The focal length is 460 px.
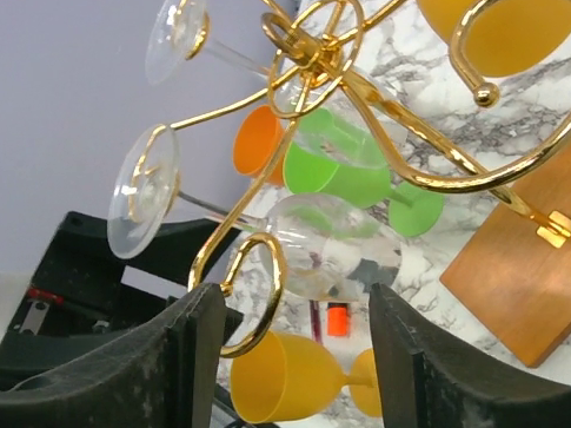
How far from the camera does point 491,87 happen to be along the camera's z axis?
0.346 ft

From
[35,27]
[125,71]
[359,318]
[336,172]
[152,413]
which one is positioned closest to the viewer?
[152,413]

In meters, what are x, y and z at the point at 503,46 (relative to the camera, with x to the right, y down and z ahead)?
(0.128, -0.099, 0.268)

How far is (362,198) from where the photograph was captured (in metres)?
0.447

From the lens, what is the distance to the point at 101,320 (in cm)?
28.8

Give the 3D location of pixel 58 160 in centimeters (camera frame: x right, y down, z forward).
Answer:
(-32.4, -7.5, 67.8)

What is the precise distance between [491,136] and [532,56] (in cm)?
22.1

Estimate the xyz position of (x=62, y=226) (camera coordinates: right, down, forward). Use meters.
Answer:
(-0.141, 0.008, 0.300)

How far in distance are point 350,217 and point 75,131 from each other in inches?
21.52

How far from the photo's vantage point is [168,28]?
27.4 centimetres

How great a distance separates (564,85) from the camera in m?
0.432

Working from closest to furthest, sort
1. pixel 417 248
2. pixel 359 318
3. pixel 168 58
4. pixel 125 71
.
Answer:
pixel 168 58 → pixel 417 248 → pixel 359 318 → pixel 125 71

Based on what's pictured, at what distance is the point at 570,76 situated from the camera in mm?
431

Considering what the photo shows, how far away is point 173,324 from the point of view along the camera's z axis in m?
0.106

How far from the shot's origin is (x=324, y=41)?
19.4 centimetres

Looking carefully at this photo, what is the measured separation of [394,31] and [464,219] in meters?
0.310

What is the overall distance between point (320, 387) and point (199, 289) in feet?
1.017

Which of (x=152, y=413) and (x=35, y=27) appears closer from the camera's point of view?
(x=152, y=413)

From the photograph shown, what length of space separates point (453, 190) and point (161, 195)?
0.145 meters

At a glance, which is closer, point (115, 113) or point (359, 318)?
point (359, 318)

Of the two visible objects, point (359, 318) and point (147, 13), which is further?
point (147, 13)

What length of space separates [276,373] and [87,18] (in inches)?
22.81

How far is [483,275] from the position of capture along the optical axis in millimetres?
421
